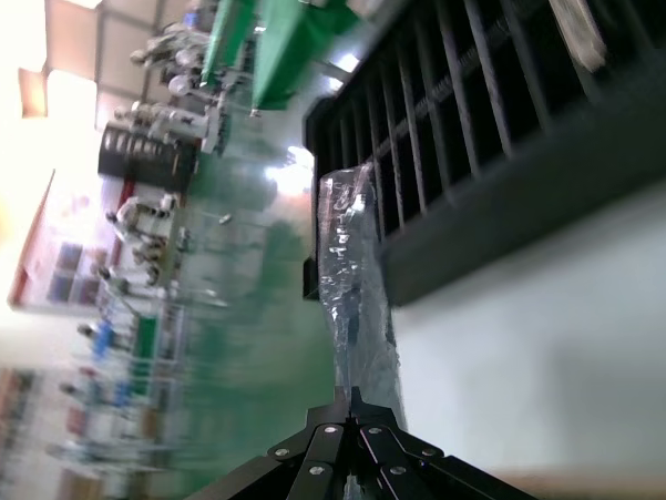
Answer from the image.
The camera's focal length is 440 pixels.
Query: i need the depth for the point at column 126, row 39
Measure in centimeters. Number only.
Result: 671.7
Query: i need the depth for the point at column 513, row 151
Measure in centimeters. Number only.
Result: 34.8
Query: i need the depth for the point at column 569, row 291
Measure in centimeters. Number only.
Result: 44.1
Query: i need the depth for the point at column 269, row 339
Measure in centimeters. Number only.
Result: 364.0
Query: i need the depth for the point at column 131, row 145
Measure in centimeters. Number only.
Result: 735.3
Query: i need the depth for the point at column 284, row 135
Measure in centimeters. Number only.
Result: 414.6
